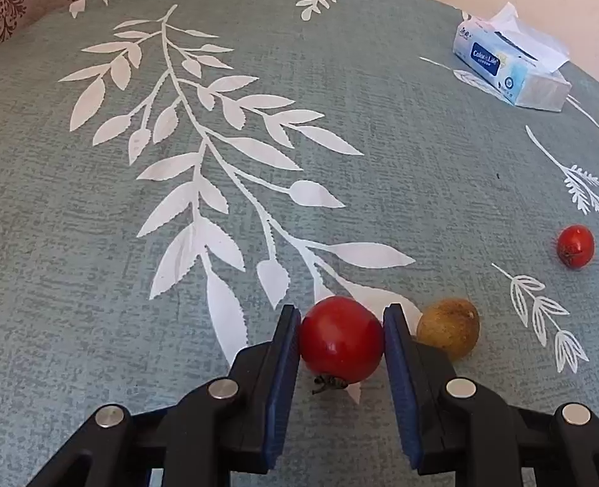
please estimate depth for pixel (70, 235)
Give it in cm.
Around 15.3 cm
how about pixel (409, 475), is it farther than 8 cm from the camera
Yes
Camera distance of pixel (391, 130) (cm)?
Around 25.3 cm
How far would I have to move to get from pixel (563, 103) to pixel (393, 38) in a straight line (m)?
Around 0.215 m
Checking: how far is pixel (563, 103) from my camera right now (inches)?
Around 13.6 in
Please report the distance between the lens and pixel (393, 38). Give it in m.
Around 0.376 m
